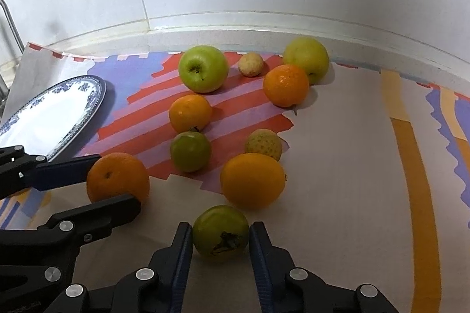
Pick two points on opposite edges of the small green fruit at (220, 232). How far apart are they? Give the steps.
Actual size ≈ 2.9 cm
Edges: (220, 204), (220, 261)
Apparent size = 261 − 204 = 57 px
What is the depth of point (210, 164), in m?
0.173
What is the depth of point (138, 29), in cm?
30.1
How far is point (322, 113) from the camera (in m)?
0.198
